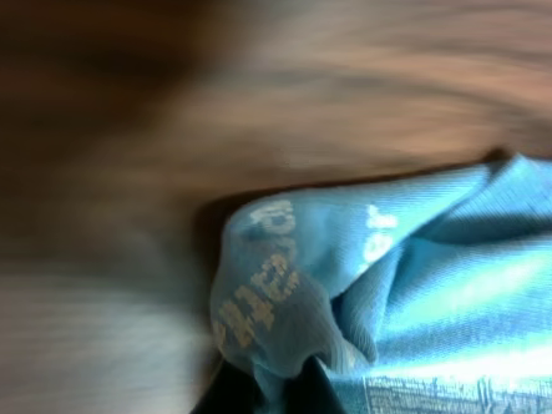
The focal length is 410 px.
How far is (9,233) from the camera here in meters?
0.064

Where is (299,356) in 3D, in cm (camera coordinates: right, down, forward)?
(0.5, 2.9, 7.8)

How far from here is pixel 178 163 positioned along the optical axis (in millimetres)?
63

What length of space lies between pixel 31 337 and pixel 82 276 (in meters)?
0.020

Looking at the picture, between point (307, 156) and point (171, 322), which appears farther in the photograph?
point (171, 322)

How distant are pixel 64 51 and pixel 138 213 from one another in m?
0.027

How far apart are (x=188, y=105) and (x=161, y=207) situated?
0.72 inches

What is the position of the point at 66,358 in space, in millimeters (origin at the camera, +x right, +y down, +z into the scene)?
(-45, 32, 85)

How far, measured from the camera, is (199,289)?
80mm

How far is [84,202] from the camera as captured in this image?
0.210 feet

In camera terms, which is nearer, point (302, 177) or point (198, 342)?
point (302, 177)

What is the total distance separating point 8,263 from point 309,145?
0.178 feet

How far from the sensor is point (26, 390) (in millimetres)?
89

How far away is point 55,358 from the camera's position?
0.277ft

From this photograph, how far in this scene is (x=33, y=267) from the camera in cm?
6.9

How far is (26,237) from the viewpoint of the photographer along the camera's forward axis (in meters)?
0.065

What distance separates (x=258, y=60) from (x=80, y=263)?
47 mm

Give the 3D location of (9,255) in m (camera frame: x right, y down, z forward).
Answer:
(-0.044, 0.008, 0.066)

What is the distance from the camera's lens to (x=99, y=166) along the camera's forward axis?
0.061 metres
